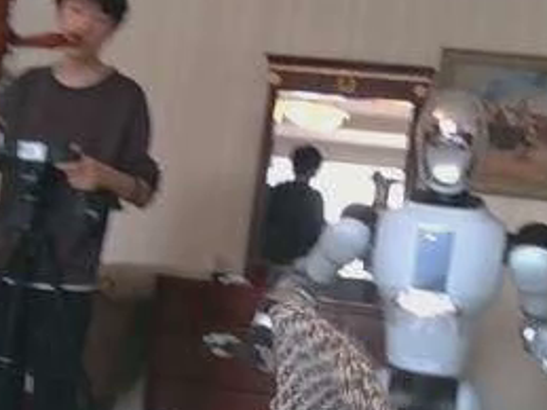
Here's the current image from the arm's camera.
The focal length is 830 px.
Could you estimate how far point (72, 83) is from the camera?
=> Close to 91.7 in.
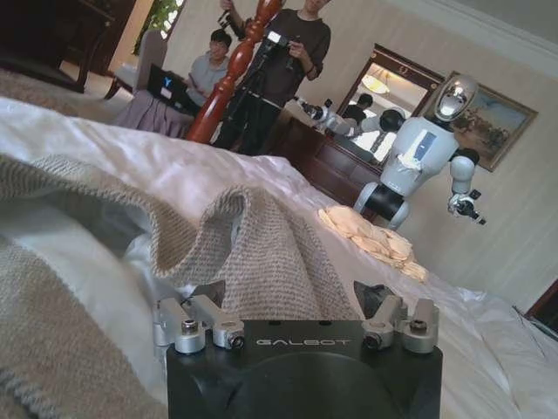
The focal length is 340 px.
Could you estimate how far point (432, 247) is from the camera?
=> Close to 130.1 in.
